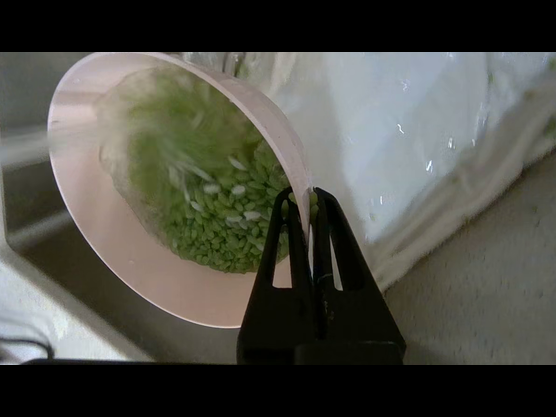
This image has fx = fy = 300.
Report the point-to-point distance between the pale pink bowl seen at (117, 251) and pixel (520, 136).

Somewhere around 343 mm.

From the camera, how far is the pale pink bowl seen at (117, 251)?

The pale pink bowl seen at (117, 251) sits about 187 mm away.

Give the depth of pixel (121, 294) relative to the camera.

That's 359 mm.

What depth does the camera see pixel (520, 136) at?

271 mm or so.

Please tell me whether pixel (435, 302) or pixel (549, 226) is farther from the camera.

That's pixel (435, 302).

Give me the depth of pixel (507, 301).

About 217 mm.

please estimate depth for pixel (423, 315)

It's about 284 mm away.

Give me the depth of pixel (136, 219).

It's 196 mm away.

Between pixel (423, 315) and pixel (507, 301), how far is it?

It comes to 81 mm.

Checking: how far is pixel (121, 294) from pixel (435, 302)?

Close to 345 mm.

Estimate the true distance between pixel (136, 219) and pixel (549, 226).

It comes to 293 mm.

